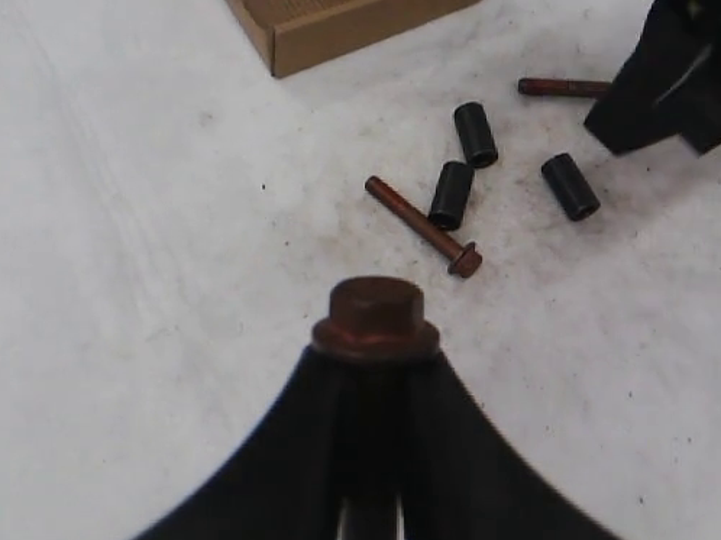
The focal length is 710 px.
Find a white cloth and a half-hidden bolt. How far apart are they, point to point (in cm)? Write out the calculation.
White cloth: at (133, 213), depth ≈ 36.4 cm
Half-hidden bolt: at (465, 261), depth ≈ 35.0 cm
Offset across the image ≈ 16.8 cm
Depth offset = 36.4 - 35.0 = 1.4 cm
Straight-line distance = sqrt(offset across the image^2 + depth offset^2) = sqrt(16.8^2 + 1.4^2) = 16.9 cm
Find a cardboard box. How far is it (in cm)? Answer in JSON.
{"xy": [304, 19], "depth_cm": 38.7}
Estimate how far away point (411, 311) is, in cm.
10.5
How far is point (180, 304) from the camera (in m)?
0.341
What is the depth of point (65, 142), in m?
0.381
